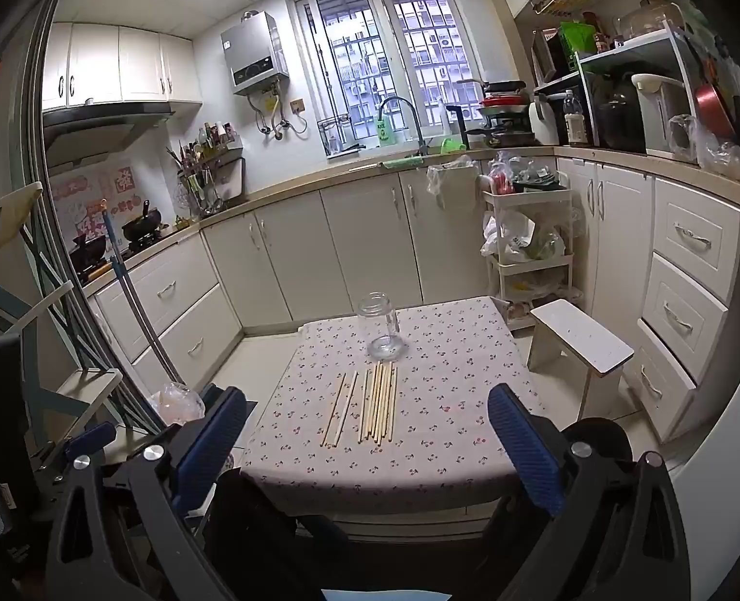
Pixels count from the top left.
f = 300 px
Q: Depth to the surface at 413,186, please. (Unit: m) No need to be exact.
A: 1.2 meters.
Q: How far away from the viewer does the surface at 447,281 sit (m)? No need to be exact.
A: 1.4 meters.
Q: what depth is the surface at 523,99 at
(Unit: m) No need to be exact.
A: 1.1 meters.
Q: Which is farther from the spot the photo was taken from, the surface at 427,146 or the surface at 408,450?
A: The surface at 427,146.
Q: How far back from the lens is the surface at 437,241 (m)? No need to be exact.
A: 1.3 meters.
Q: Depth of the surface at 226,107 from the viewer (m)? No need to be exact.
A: 1.6 meters.
